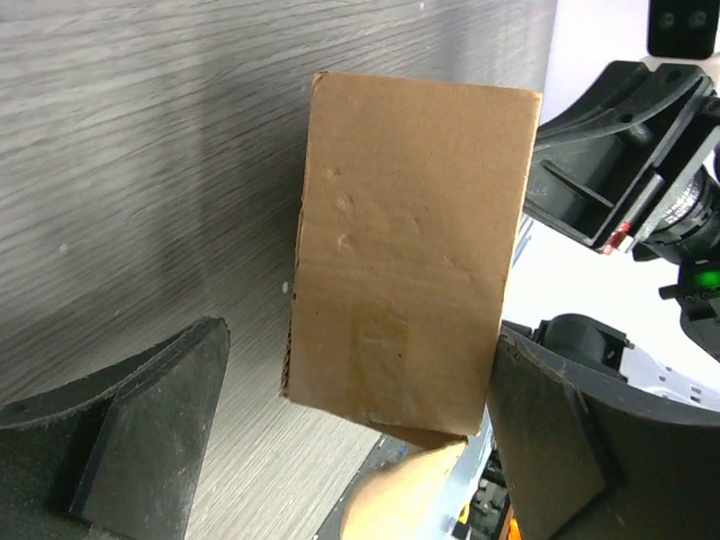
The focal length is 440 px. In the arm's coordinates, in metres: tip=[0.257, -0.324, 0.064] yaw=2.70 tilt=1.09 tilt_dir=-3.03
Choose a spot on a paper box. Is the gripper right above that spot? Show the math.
Paper box: at (416, 165)
Where the gripper would land: (240, 292)
Gap right in the picture ~ -0.001 m
Gap up in the picture ~ 0.055 m
Picture right, in the arm's axes = (cos(yaw), sin(yaw)) = (cos(2.70), sin(2.70)) = (-0.904, 0.427)
Picture up, in the arm's axes = (-sin(yaw), cos(yaw)) = (-0.427, -0.904)
Move = gap right * picture right + gap up * picture up = -0.001 * (-0.904, 0.427) + 0.055 * (-0.427, -0.904) = (-0.023, -0.050) m
Target = tip + move = (0.257, -0.324) + (-0.023, -0.050) = (0.234, -0.374) m
Distance to move = sqrt((-0.023)**2 + (-0.050)**2) = 0.055 m
Lined up (within 0.02 m)? 0.055 >= 0.02, so no
